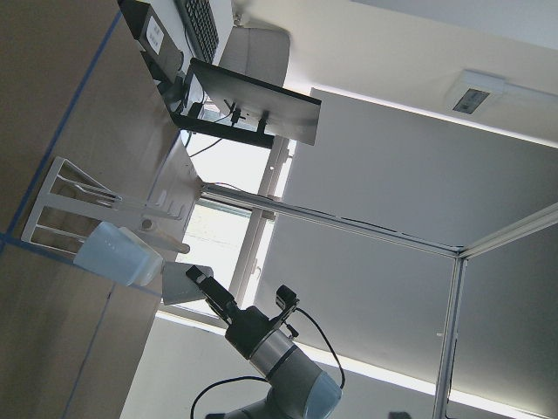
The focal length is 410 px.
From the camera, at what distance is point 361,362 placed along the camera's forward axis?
238.3 centimetres

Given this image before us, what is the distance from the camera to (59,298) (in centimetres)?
70.8

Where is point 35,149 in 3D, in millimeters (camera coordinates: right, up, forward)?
(-333, 85, 552)

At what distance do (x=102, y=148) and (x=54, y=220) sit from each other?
15.5cm

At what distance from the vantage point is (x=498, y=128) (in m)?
2.73

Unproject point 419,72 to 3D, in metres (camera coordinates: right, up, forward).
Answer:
(0.843, 0.835, 2.437)

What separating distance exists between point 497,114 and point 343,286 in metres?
1.47

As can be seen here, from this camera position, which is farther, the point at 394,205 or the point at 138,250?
the point at 394,205

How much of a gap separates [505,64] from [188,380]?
247.9 centimetres

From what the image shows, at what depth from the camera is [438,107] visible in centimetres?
271.2

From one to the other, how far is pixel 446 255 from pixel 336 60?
1.60m

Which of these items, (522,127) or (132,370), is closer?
(132,370)

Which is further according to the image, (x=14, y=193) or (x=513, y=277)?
(x=513, y=277)

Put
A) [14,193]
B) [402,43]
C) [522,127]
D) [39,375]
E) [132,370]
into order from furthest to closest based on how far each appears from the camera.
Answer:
[522,127] → [402,43] → [132,370] → [39,375] → [14,193]

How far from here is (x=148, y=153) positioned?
912mm

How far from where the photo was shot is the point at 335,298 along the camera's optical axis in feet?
8.08

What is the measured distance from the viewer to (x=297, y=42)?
2454 millimetres

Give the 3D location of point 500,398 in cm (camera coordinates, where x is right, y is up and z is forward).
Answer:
(129.8, -109.8, 237.6)

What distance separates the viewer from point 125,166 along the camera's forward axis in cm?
81.8

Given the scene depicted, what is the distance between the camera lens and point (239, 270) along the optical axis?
2750 mm

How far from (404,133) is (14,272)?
8.477ft

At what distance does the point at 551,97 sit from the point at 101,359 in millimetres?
2624

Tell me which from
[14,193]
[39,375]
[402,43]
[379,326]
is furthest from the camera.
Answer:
[379,326]
